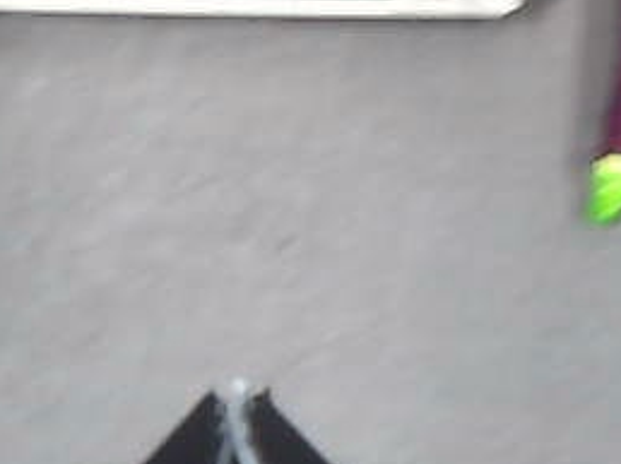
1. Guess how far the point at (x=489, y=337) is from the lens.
roughly 524mm
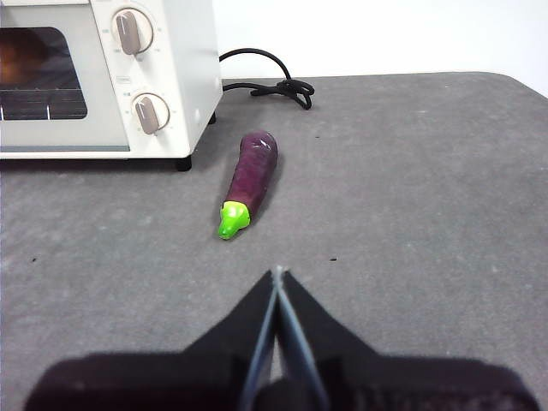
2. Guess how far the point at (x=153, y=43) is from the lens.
roughly 351mm
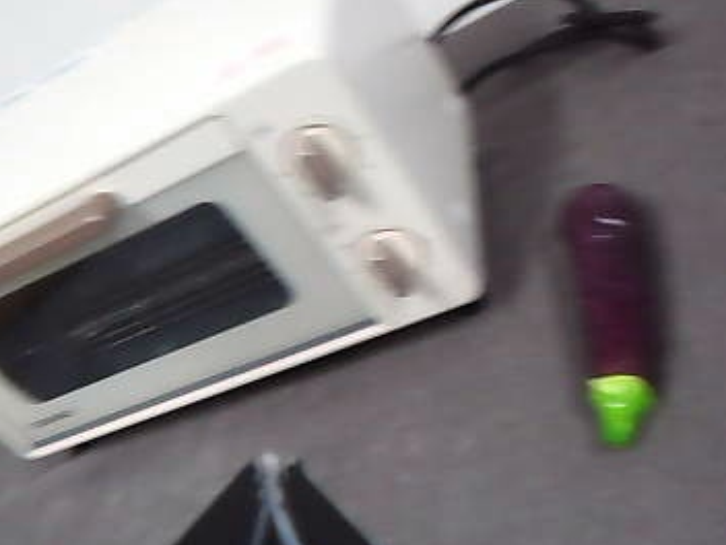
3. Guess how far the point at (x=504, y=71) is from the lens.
roughly 764mm
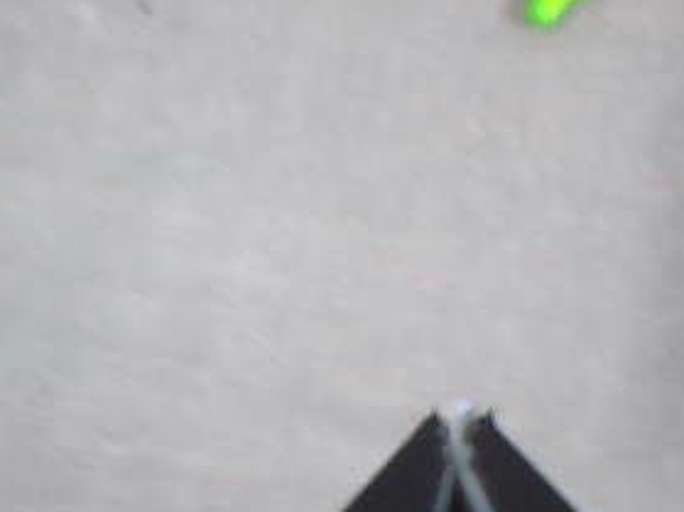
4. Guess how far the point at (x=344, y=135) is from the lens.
roughly 435mm
